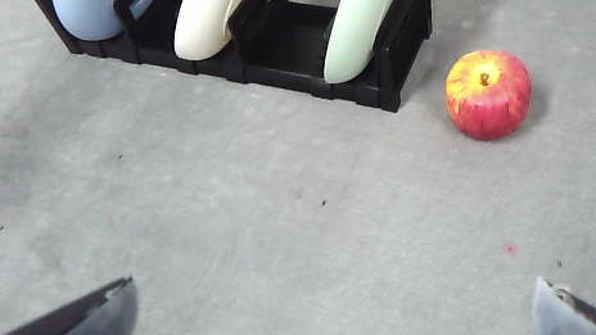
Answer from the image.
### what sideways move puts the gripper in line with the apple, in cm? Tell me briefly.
Should be 11.5 centimeters to the right.

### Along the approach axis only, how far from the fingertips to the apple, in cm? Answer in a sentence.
It's 35.5 centimeters.

